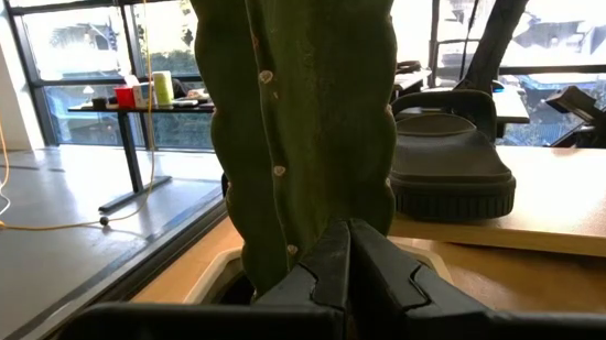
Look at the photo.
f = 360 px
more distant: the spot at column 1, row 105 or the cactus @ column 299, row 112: spot at column 1, row 105
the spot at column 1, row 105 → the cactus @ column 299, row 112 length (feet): 18.1
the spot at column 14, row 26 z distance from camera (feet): 13.4
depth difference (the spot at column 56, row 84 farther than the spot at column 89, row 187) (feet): 3.1
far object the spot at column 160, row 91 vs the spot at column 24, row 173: spot at column 24, row 173
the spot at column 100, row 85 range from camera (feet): 13.5
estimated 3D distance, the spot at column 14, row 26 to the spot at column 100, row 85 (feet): 3.9
